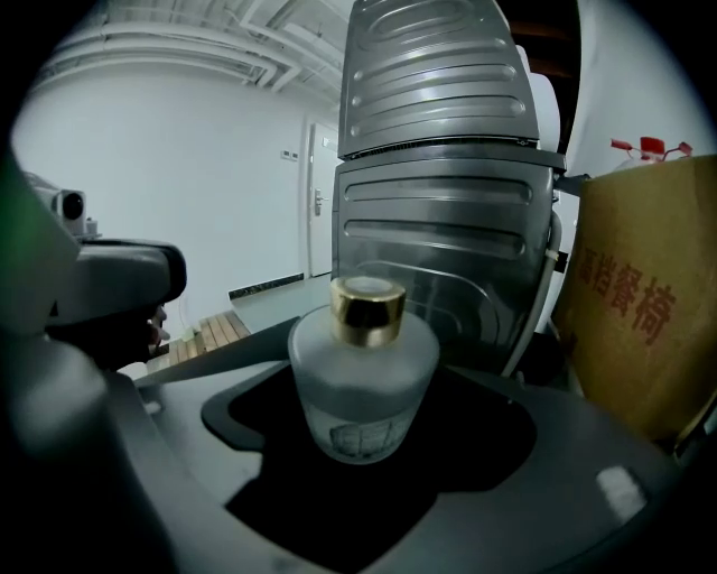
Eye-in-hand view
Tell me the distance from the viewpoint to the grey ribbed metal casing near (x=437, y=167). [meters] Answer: It's 0.273m away.
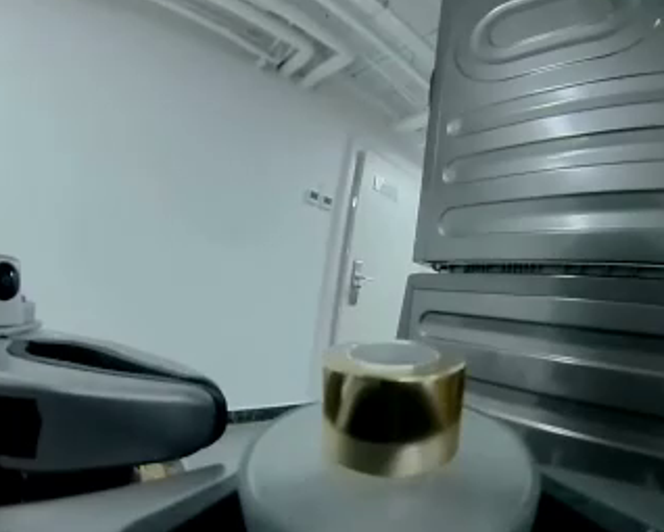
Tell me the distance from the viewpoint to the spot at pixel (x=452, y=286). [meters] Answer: It's 0.464m away.
